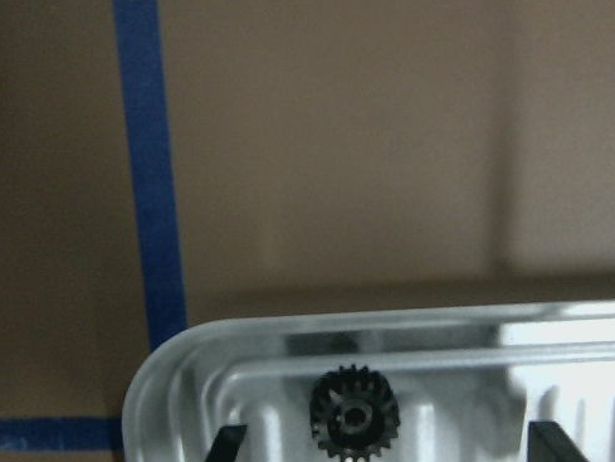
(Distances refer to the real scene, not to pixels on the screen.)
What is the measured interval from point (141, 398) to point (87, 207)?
1.88 inches

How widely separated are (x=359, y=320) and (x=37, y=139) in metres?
0.087

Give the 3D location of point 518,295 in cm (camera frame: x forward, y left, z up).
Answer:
(14.5, -5.4, -1.6)

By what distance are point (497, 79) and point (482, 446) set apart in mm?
94

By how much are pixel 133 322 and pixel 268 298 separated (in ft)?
0.114

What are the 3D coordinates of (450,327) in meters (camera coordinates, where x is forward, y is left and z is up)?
(0.144, -0.036, -0.024)

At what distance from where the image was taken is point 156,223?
0.145 m

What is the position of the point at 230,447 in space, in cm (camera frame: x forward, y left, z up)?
(13.8, 1.8, -5.1)

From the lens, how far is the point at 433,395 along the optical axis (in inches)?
5.86

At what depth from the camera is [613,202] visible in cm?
13.9

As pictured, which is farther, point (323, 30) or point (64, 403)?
point (64, 403)

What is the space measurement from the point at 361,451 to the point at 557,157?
0.276 ft

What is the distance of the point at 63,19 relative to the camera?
13.5cm

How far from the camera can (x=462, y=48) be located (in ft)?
0.434

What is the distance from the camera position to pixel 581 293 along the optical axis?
0.145 metres

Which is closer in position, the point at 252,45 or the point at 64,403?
the point at 252,45

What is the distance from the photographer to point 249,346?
14.6 cm

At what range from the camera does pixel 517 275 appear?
0.144m

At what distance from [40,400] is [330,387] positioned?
78mm

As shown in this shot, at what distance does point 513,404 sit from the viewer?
148 millimetres
